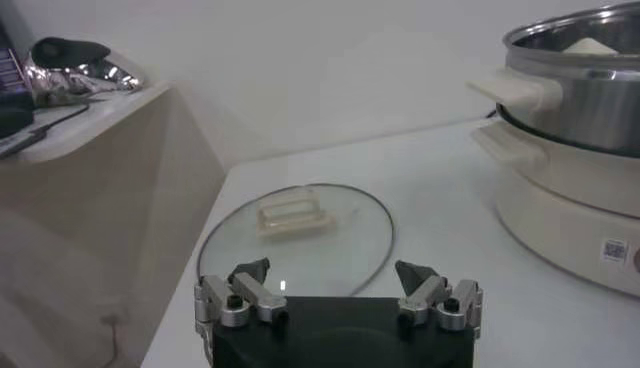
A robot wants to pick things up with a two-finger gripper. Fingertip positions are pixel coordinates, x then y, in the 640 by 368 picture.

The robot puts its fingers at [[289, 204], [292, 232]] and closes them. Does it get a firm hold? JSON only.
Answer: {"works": true}

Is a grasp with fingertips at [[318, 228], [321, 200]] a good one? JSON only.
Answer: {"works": true}

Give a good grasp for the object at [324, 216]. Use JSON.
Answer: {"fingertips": [[297, 230], [324, 202]]}

